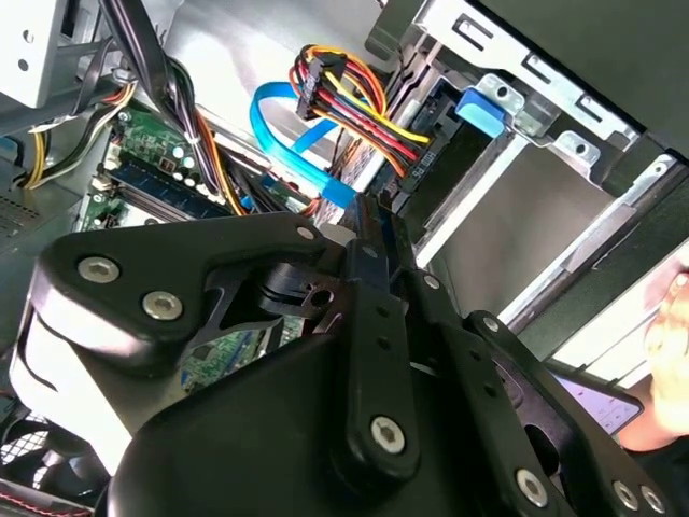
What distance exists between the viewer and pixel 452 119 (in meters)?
0.153

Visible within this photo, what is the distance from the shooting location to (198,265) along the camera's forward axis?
0.279 feet

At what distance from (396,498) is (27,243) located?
322 mm

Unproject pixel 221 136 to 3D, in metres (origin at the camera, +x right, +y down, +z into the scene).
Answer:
(-0.090, -0.088, 0.314)

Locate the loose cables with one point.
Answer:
(355, 112)

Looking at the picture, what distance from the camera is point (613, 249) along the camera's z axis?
15.1 centimetres

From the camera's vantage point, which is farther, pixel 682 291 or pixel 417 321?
pixel 682 291

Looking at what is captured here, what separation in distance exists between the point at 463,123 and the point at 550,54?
0.037m

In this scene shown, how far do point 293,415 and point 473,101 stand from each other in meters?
0.116

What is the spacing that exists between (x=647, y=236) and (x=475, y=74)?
83mm

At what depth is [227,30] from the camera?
0.279 m

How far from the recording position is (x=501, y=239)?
9.82 inches

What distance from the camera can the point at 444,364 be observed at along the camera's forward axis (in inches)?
3.74

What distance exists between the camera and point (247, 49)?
28.4 centimetres

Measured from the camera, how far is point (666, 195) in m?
0.142

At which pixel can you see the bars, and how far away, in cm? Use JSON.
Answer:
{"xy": [474, 198], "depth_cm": 16.6}

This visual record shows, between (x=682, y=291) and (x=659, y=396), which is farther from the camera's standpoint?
(x=659, y=396)

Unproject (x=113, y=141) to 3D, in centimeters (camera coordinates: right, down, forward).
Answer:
(-15.7, -7.7, 28.9)
